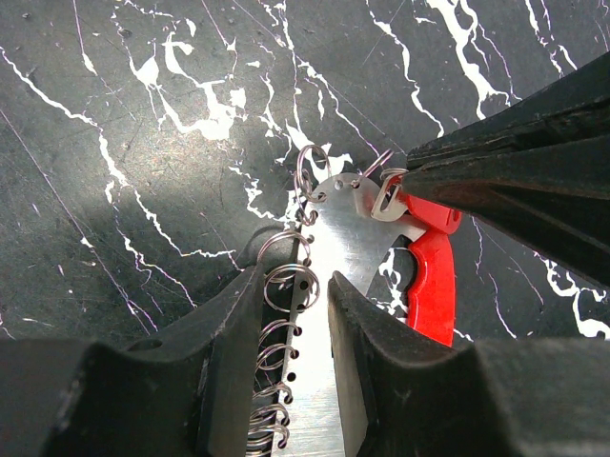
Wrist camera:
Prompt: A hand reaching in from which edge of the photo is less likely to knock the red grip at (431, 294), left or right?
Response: Left

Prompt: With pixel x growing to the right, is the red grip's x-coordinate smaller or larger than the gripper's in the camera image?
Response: Larger

